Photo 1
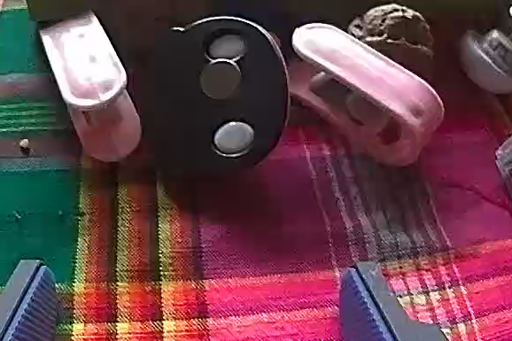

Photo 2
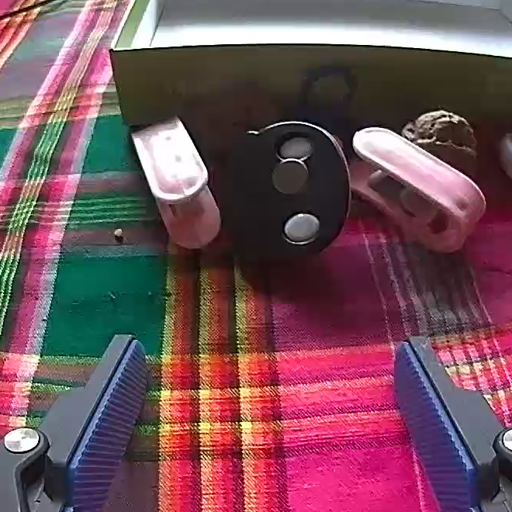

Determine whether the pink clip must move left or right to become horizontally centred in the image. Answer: Left.
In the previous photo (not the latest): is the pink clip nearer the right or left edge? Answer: Right.
